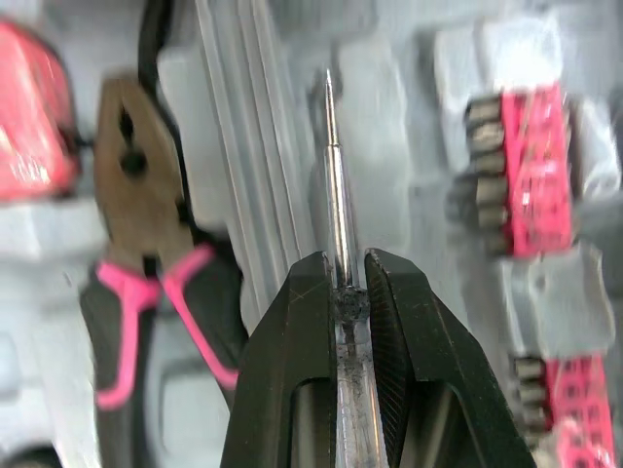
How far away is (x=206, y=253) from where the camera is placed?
0.375ft

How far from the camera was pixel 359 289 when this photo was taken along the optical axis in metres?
0.097

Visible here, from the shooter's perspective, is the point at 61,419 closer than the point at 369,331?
No

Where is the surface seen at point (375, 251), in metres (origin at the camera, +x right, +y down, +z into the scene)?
(0.016, 0.004, 0.102)

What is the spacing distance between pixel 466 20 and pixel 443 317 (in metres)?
0.097

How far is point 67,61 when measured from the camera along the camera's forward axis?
119 millimetres

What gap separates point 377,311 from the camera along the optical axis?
8.5 centimetres

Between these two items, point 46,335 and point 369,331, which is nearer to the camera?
point 369,331

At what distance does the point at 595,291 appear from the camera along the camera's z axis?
0.363 feet

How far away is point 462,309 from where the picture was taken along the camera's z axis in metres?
0.120

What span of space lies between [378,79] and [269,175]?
4.3 centimetres

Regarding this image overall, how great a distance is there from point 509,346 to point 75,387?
136 mm

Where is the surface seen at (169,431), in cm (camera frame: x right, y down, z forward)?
(-4.8, 6.5, 12.4)

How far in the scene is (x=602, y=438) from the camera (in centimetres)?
11.2

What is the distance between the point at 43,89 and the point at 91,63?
0.017 meters

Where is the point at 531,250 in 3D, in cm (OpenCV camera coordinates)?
(6.2, 0.4, 11.0)

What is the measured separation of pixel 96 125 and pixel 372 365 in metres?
0.106

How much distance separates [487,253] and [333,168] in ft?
0.180

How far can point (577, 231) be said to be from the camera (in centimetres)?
11.1

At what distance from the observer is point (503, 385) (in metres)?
0.121
